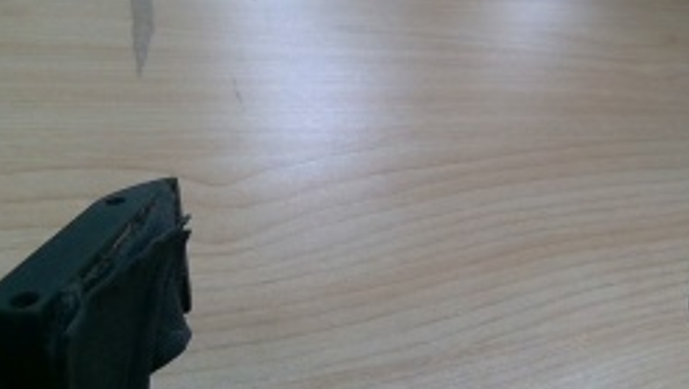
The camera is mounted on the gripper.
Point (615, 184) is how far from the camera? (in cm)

23.0 centimetres

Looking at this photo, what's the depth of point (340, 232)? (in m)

0.188 metres

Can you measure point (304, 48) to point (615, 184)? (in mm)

144 millimetres

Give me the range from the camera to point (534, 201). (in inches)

8.4 inches

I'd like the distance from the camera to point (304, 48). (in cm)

27.1 centimetres

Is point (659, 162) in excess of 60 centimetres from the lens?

no

